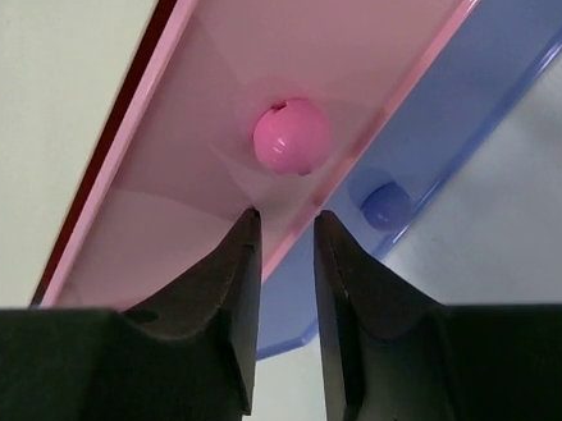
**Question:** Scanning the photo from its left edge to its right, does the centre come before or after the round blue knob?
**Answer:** before

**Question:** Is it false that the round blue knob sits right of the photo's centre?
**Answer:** no

